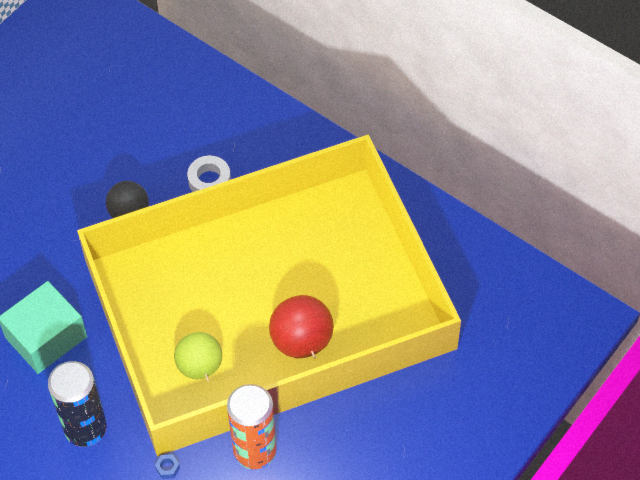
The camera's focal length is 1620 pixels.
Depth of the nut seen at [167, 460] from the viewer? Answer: 1.96 m.
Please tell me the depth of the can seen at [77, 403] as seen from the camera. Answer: Roughly 1.88 m.
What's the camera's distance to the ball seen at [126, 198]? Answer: 2.10 m or so.
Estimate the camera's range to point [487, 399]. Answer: I'd say 2.01 m.
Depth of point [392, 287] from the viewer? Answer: Approximately 2.09 m.
